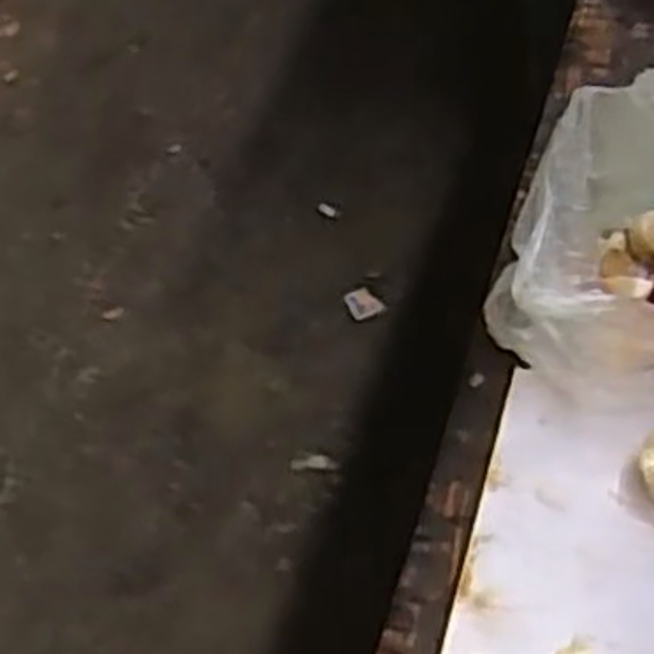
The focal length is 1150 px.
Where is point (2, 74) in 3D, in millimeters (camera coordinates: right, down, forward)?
(-567, -449, 2106)

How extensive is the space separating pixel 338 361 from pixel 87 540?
38.2 centimetres

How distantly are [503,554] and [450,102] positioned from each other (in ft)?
4.379

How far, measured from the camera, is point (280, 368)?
1.604m

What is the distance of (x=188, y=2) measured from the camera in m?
2.130

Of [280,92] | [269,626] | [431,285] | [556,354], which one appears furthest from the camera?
[280,92]

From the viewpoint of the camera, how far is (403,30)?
1989 mm

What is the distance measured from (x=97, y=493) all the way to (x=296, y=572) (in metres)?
0.286

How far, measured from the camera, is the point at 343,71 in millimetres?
1975

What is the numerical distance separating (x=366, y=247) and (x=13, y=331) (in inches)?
20.10

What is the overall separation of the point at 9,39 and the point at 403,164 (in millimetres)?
818

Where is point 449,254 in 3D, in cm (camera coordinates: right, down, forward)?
(17.4, -10.4, 163.2)

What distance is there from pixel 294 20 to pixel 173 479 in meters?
0.922

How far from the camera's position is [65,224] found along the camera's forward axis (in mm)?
1839

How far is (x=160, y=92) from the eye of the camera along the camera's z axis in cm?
204.3

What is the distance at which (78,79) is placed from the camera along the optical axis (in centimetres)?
209.2

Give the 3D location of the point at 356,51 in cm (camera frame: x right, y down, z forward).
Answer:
(5.0, -48.0, 198.9)

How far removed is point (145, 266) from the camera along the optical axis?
5.751ft

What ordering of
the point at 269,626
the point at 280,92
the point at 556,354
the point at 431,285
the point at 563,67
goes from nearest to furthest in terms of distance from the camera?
the point at 556,354
the point at 563,67
the point at 269,626
the point at 431,285
the point at 280,92

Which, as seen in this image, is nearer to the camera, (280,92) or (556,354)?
(556,354)

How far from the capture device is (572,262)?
62.3 cm

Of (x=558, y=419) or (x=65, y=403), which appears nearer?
(x=558, y=419)

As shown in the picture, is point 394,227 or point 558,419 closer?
point 558,419
